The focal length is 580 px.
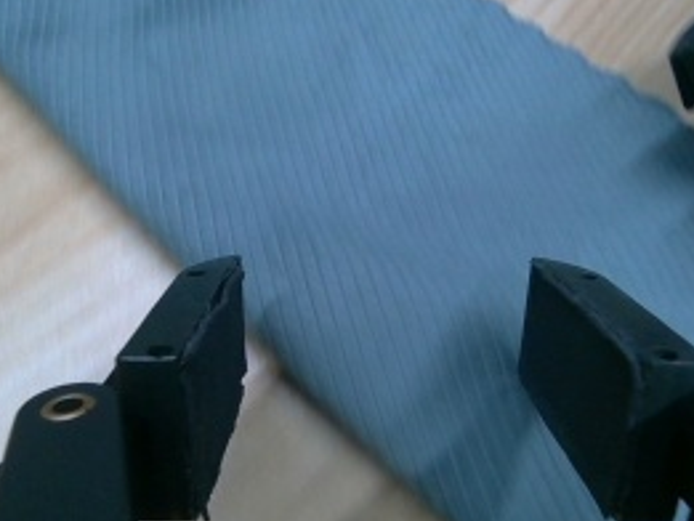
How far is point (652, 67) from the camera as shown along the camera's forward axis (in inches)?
6.37

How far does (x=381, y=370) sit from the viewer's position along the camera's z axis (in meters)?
0.12

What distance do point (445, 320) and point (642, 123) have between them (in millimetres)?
86

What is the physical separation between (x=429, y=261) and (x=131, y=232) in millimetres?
67

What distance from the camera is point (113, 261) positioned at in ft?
0.42

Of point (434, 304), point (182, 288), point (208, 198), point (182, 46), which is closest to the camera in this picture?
point (182, 288)

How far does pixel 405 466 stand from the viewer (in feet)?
0.35

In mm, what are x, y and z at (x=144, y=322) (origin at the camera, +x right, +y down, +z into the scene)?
(-27, 8, 77)

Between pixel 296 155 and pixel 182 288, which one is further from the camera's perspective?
pixel 296 155

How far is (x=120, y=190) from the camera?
0.444 feet

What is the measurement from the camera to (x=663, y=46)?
166 mm

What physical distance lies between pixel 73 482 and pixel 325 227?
86 millimetres

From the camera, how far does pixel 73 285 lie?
124 mm

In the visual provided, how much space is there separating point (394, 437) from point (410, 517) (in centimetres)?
1.5

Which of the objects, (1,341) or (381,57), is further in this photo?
(381,57)

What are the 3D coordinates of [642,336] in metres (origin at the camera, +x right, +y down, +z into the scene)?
(0.035, 0.009, 0.070)

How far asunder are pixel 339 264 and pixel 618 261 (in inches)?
2.28

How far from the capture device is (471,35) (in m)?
0.16

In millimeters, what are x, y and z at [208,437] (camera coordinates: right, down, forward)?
(-19, 24, 78)

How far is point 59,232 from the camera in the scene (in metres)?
0.13

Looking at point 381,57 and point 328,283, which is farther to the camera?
point 381,57

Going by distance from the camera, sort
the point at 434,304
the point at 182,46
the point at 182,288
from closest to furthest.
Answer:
the point at 182,288 < the point at 434,304 < the point at 182,46

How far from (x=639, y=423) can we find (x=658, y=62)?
0.13 m
